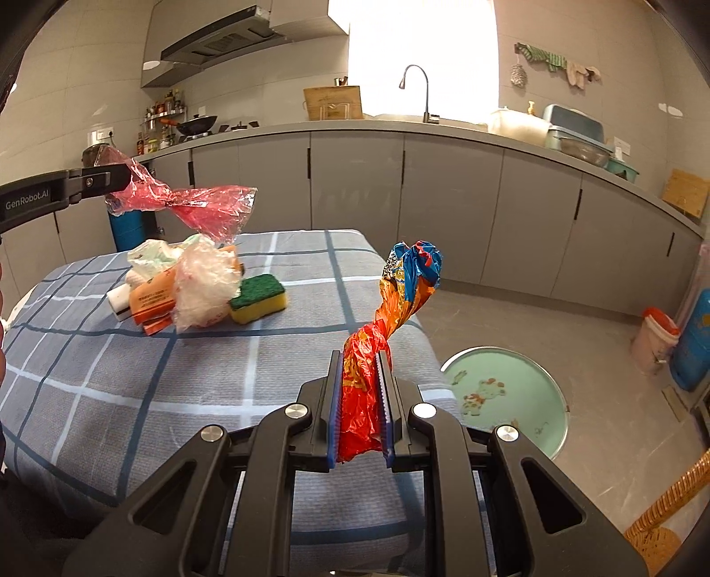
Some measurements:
Next: the surface at (457, 330) or the surface at (296, 97), which is closer to the camera? Reply in plain English.
When the surface at (457, 330) and the surface at (296, 97) are compared by distance to the camera, the closer is the surface at (457, 330).
So how far away from us is the surface at (345, 392) in this picture? Reply in plain English.
From the look of it, the surface at (345, 392) is 10.5 centimeters from the camera.
Less than 49 centimeters from the camera: is that where the surface at (507, 218) is? True or false?
False
The surface at (309, 412) or the surface at (376, 167): which one is farther away from the camera? Reply in plain English.
Of the two, the surface at (309, 412) and the surface at (376, 167), the farther is the surface at (376, 167).
For the log: distance between the surface at (507, 218) and the surface at (345, 392)? Reply in plain English.
In the real scene, the surface at (507, 218) and the surface at (345, 392) are separated by 120.2 centimeters, point to point.
Compute the depth of the surface at (371, 124) in camera coordinates. Reply in plain English.
The surface at (371, 124) is at a depth of 100.1 centimeters.
How far is the surface at (296, 97) from the surface at (457, 330)? Reply in plain English.
The straight-line distance between the surface at (296, 97) and the surface at (457, 330) is 172.6 centimeters.
